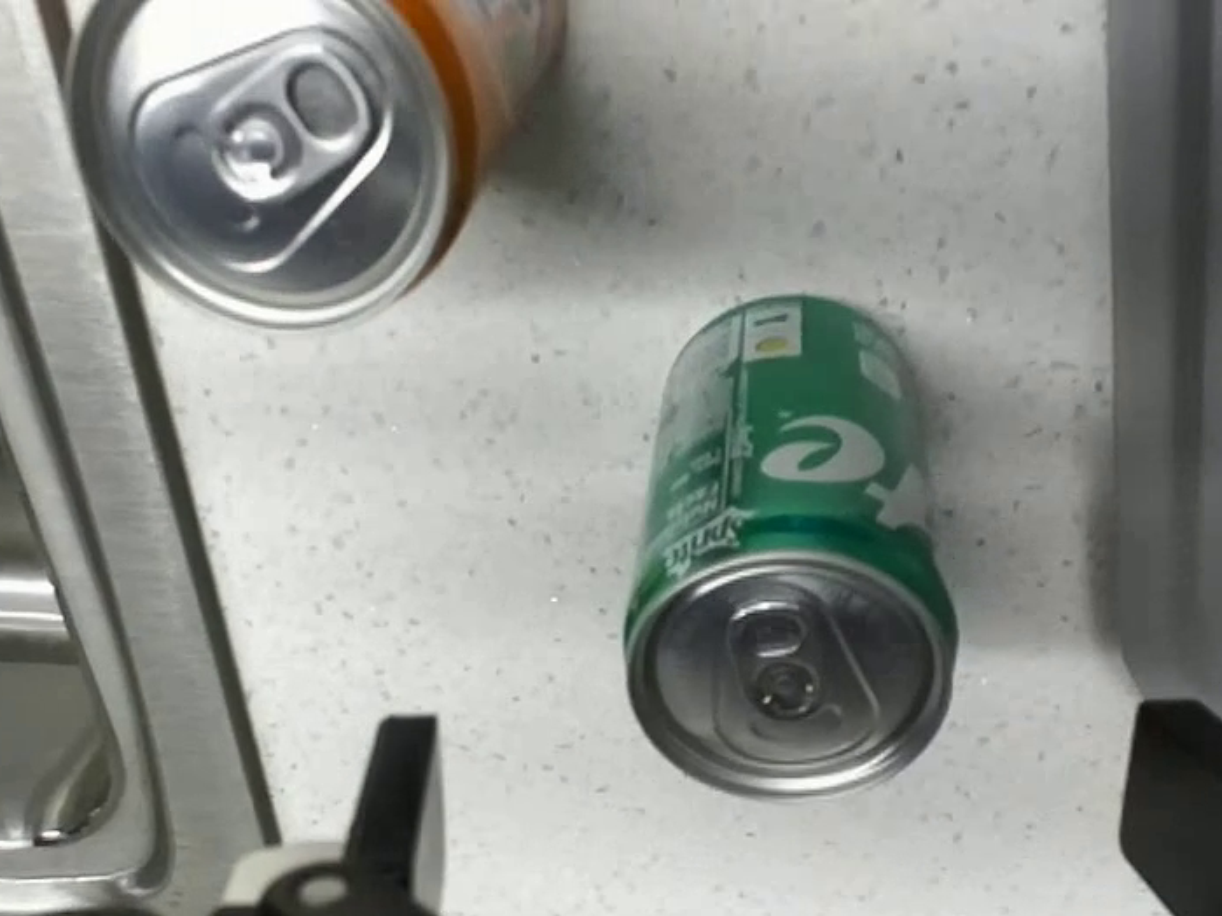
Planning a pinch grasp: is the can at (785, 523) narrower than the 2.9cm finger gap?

no

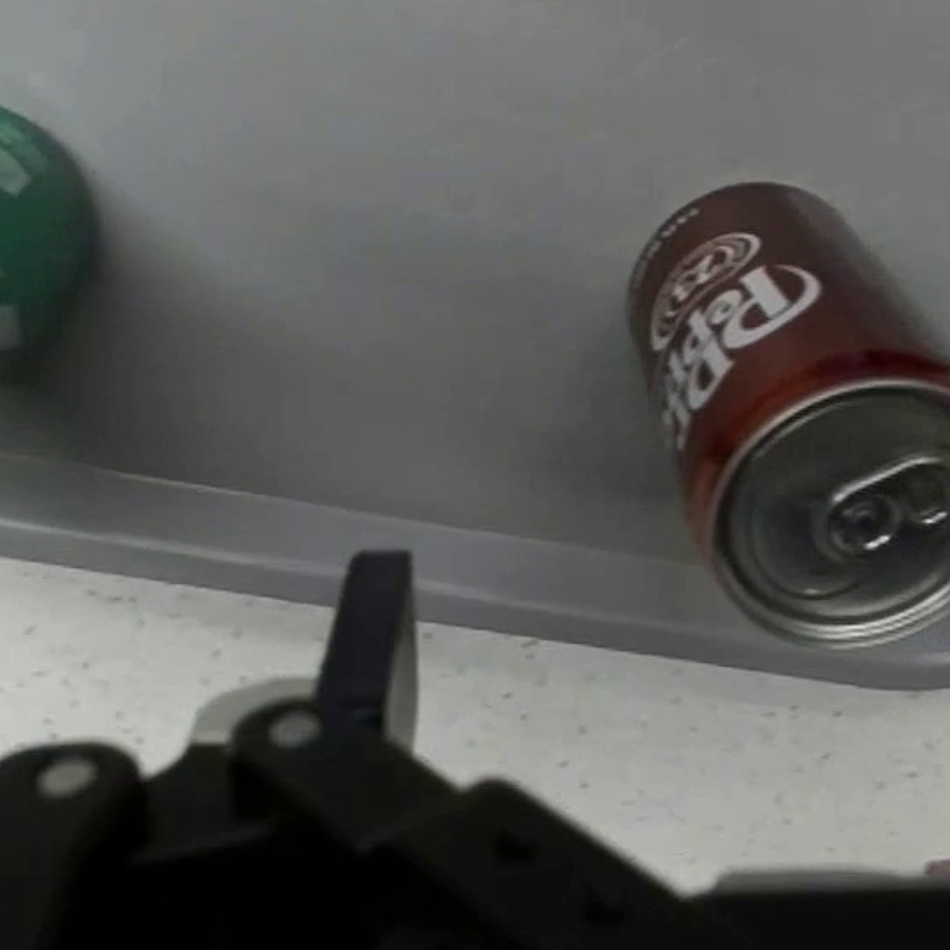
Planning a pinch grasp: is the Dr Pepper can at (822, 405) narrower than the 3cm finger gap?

no

